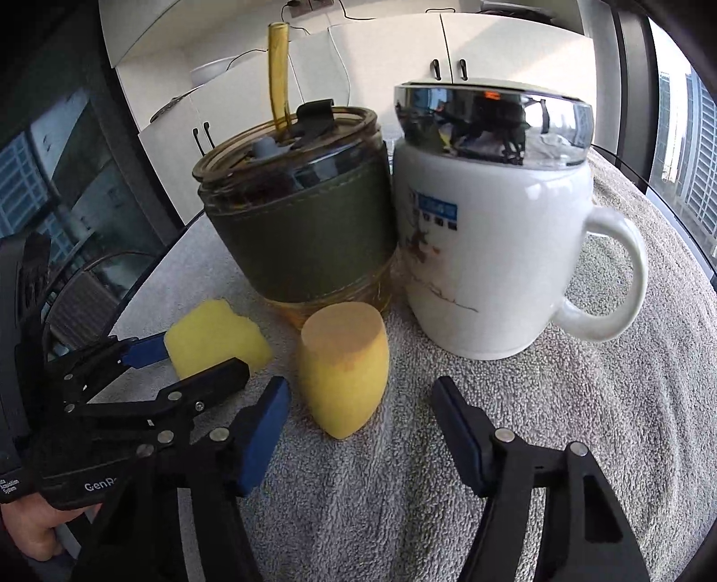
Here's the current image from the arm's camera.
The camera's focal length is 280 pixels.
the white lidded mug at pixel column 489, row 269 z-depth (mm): 83
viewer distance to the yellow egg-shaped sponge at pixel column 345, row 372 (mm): 98
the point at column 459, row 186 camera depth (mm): 70
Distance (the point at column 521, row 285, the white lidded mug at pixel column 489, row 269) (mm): 15
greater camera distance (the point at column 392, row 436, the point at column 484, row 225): point at column 392, row 436
